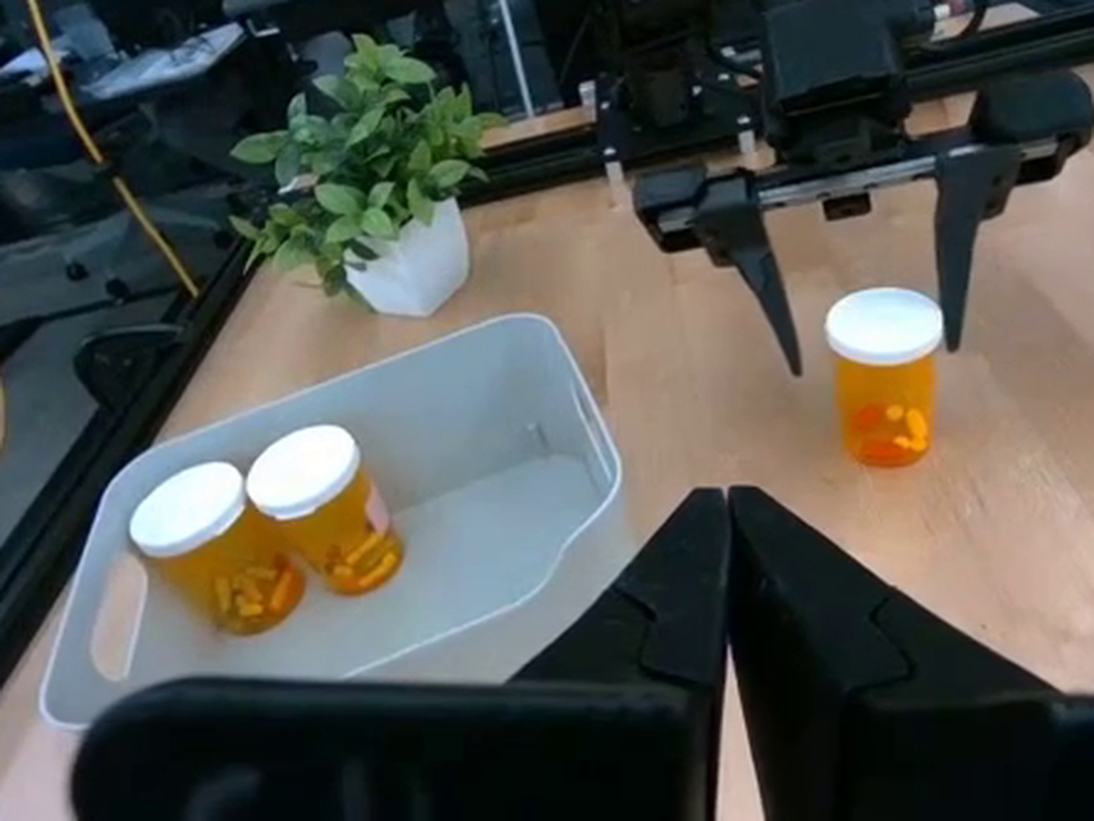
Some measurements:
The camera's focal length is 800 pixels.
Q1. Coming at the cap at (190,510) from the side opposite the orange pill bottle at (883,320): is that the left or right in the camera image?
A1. left

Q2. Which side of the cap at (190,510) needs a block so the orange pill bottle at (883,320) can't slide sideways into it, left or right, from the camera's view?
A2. right

